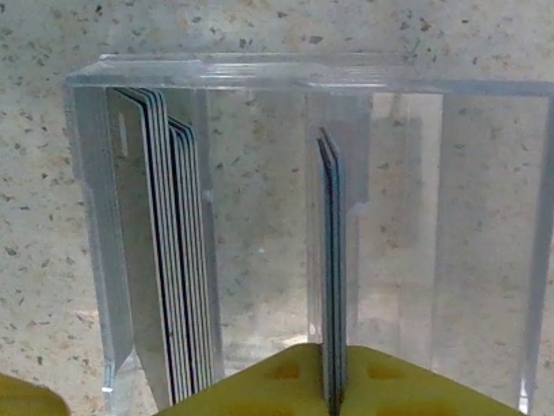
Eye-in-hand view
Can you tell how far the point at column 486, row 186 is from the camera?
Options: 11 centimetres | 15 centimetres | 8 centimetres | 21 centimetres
15 centimetres
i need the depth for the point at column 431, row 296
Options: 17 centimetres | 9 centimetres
17 centimetres
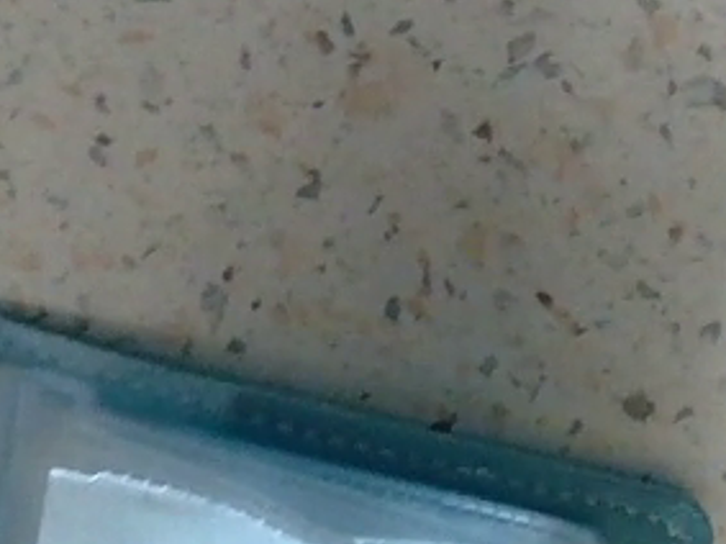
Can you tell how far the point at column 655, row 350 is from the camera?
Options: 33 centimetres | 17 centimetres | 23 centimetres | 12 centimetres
12 centimetres
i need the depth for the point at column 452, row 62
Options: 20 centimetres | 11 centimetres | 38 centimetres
11 centimetres
